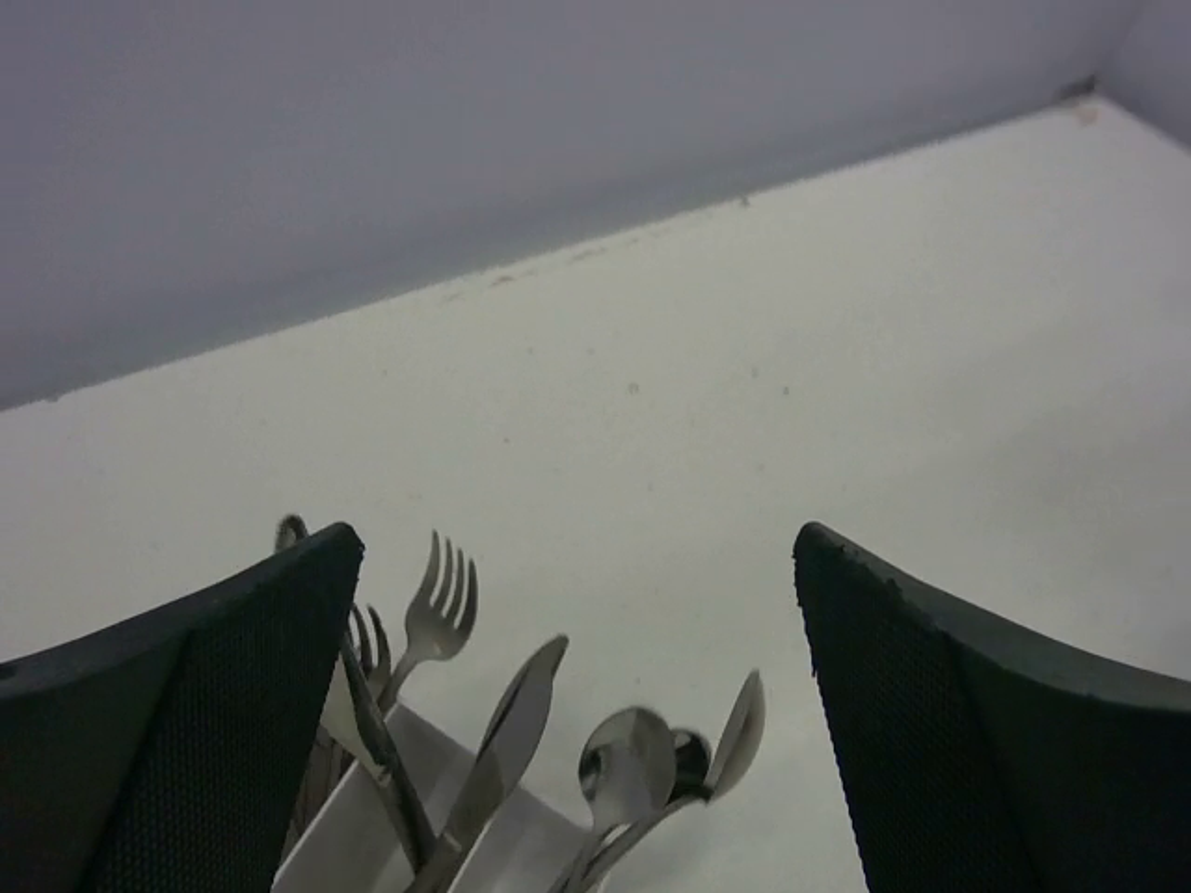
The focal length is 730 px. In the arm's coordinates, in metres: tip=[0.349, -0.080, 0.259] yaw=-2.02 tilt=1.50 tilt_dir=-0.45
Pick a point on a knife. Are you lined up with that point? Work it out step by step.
Knife: at (507, 722)
Going straight down, the gripper lands at: (600, 771)
Offset right in the picture ≈ -0.033 m
Offset up in the picture ≈ 0.012 m
Picture right, in the arm's axes = (cos(yaw), sin(yaw)) = (cos(-2.02), sin(-2.02)) = (-0.434, -0.901)
Picture up, in the arm's axes = (-sin(yaw), cos(yaw)) = (0.901, -0.434)
Move = offset right * picture right + offset up * picture up = -0.033 * (-0.434, -0.901) + 0.012 * (0.901, -0.434) = (0.025, 0.025) m
Target = tip + move = (0.349, -0.080) + (0.025, 0.025) = (0.374, -0.055) m
Distance to move = sqrt(0.025^2 + 0.025^2) = 0.035 m
Lined up (within 0.02 m)? 0.035 >= 0.02, so no
